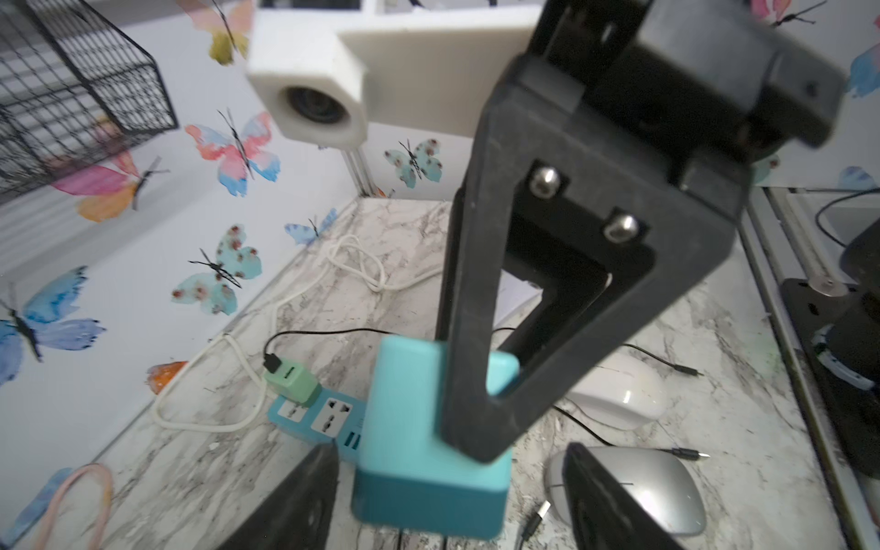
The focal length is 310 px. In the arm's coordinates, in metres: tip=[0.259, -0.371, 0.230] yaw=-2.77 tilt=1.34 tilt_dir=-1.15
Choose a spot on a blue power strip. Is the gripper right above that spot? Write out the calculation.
Blue power strip: at (331, 420)
Spot straight below the gripper: (444, 455)
Gap right in the picture ≈ -0.153 m
Gap up in the picture ≈ 0.113 m
Picture right, in the arm's axes = (cos(yaw), sin(yaw)) = (cos(-2.77), sin(-2.77)) = (-0.932, -0.363)
Picture up, in the arm's axes = (-sin(yaw), cos(yaw)) = (0.363, -0.932)
Move = gap right × picture right + gap up × picture up = -0.153 × (-0.932, -0.363) + 0.113 × (0.363, -0.932) = (0.184, -0.050) m
Goal = tip + move = (0.259, -0.371) + (0.184, -0.050) = (0.443, -0.421) m
Distance to move = √(0.184² + (-0.050)²) = 0.191 m
Lined up (within 0.02 m)? 0.191 ≥ 0.02, so no
